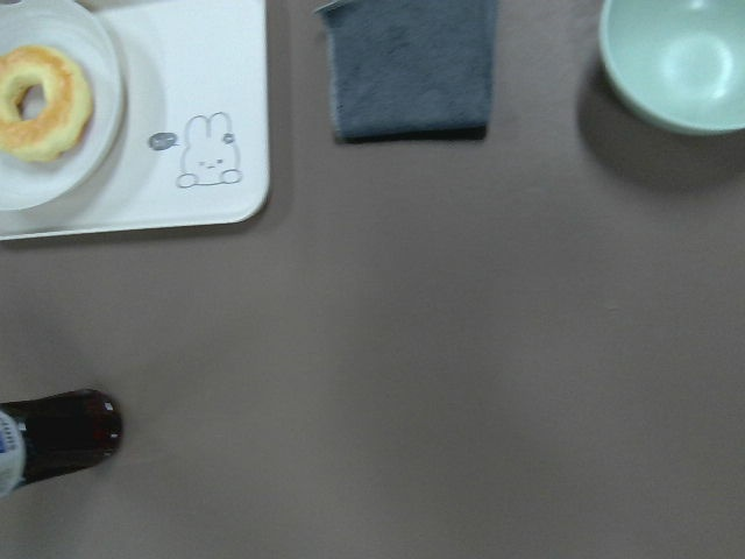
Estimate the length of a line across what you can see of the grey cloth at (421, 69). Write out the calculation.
Physical span ≈ 12.6 cm
Endpoints: (332, 69), (491, 69)
Apparent span = 491 - 332 = 159 px
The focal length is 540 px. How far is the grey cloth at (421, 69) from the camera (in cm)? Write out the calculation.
Depth = focal length * physical span / apparent span = 540 * 12.6 / 159 = 42.8 cm
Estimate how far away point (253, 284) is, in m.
0.443
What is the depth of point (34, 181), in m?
0.490
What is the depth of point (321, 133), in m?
0.441
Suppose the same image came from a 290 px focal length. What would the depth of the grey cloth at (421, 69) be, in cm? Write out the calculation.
Depth = focal length * physical span / apparent span = 290 * 12.6 / 159 = 23.0 cm
